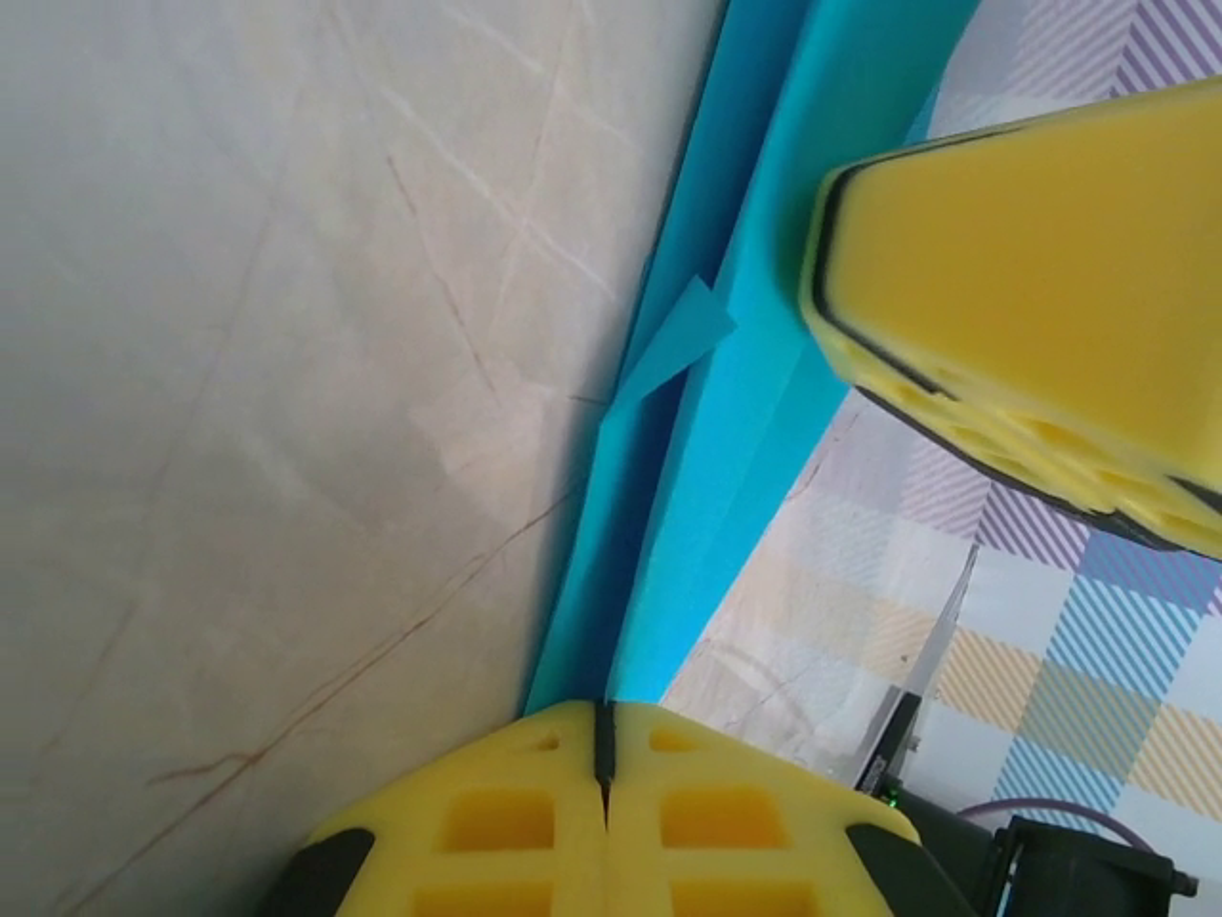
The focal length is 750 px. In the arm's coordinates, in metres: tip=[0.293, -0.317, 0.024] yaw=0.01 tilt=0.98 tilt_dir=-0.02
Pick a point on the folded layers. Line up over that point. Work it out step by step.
Folded layers: at (764, 344)
Spot straight below the gripper: (564, 723)
Offset right in the image ≈ 0.027 m
Offset up in the image ≈ 0.045 m
Image right, in the arm's axes = (cos(yaw), sin(yaw)) = (cos(0.01), sin(0.01)) = (1.000, 0.010)
Image up, in the arm's axes = (-sin(yaw), cos(yaw)) = (-0.010, 1.000)
Move = offset right × image right + offset up × image up = 0.027 × (1.000, 0.010) + 0.045 × (-0.010, 1.000) = (0.027, 0.045) m
Target = tip + move = (0.293, -0.317) + (0.027, 0.045) = (0.320, -0.272) m
Distance to move = √(0.027² + 0.045²) = 0.052 m
Lined up already (within 0.02 m)? 0.052 ≥ 0.02, so no
